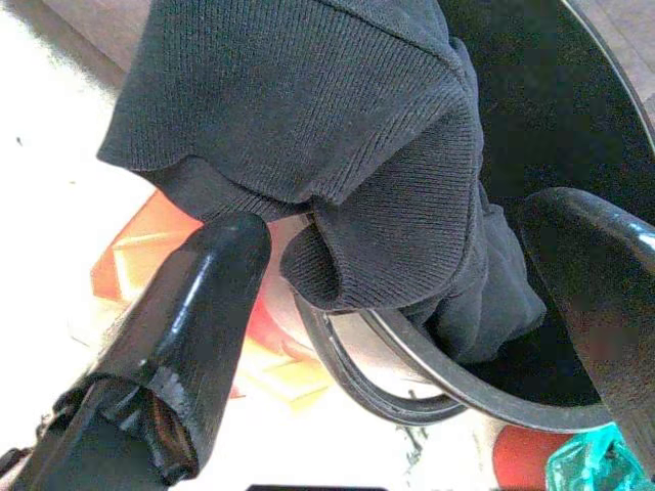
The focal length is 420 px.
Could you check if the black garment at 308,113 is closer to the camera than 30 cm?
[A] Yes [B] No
A
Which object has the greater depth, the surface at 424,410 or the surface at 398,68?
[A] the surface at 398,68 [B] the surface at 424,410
B
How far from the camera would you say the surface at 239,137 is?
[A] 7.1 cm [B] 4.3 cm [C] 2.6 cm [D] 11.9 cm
D
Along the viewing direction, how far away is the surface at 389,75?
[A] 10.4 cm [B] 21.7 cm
A
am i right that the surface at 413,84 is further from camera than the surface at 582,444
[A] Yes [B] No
B
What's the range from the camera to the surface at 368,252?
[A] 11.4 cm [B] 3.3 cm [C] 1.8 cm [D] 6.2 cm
A
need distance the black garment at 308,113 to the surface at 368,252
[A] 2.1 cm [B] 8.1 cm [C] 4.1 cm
C
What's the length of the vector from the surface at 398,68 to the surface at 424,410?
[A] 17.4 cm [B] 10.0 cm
A
